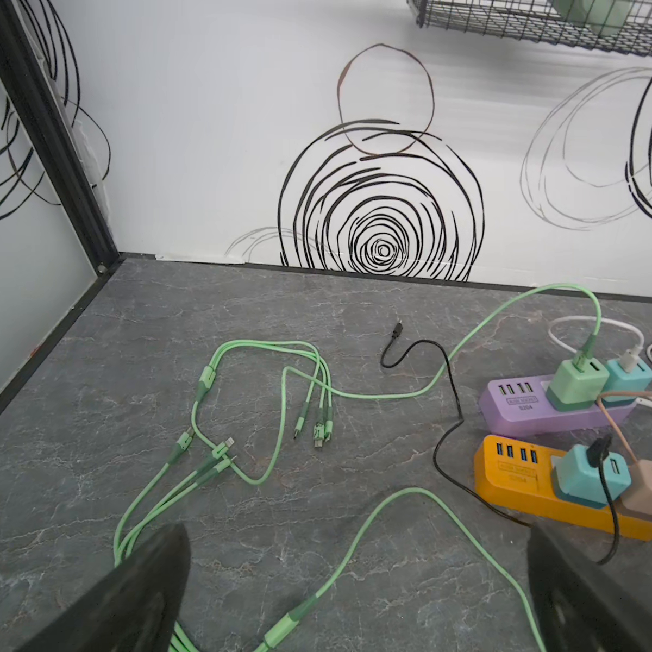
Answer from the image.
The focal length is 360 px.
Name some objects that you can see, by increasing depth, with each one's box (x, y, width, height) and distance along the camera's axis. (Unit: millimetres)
black charging cable: [586, 435, 34, 131]; 279 mm
blue charger: [553, 444, 78, 65]; 288 mm
green charger: [546, 347, 64, 65]; 347 mm
purple power strip: [479, 375, 156, 63]; 373 mm

